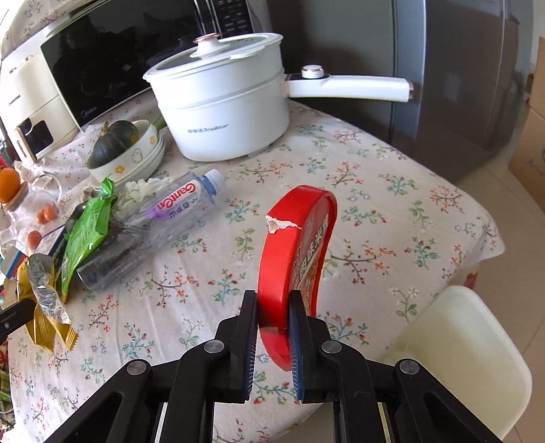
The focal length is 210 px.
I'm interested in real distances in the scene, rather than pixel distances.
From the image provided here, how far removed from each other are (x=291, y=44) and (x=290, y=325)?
793mm

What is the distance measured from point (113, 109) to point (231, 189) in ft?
1.205

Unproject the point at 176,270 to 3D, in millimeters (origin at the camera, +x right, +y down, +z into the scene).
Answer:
(-116, 50, 279)

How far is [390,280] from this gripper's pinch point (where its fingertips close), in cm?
15.3

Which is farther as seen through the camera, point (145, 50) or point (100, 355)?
point (145, 50)

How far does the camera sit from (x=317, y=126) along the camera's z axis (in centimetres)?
42.4

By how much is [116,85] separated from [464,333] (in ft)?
2.537

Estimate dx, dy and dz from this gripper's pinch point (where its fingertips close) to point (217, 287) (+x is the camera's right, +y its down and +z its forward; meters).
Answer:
(-0.060, 0.027, 0.128)

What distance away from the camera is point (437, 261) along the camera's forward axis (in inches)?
8.82

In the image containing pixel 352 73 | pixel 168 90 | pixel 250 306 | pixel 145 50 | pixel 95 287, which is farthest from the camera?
pixel 352 73

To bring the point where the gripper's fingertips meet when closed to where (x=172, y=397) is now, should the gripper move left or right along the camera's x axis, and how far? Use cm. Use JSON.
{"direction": "left", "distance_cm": 2.9}

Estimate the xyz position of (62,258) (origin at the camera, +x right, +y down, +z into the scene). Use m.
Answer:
(-0.358, 0.050, 0.304)

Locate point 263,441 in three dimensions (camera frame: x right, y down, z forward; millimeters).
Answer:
(-8, 190, 160)

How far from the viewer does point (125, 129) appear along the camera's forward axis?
1.188 feet

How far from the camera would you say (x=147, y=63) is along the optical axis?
38.9cm

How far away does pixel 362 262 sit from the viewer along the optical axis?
0.244 metres

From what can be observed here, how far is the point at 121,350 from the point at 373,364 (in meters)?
0.274

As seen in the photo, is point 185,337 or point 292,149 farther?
point 292,149

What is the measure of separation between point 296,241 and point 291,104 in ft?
1.593

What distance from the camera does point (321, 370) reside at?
0.235 feet

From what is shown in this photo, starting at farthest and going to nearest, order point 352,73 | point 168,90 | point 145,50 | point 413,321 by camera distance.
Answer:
point 352,73, point 145,50, point 168,90, point 413,321

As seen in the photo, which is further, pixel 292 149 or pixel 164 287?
pixel 292 149

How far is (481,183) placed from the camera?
622 mm

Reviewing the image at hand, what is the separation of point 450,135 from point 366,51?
29.1cm

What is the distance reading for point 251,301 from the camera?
105 mm

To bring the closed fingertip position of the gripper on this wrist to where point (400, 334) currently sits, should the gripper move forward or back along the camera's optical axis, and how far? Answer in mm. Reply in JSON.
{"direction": "forward", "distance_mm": 62}

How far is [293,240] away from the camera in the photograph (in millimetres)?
104
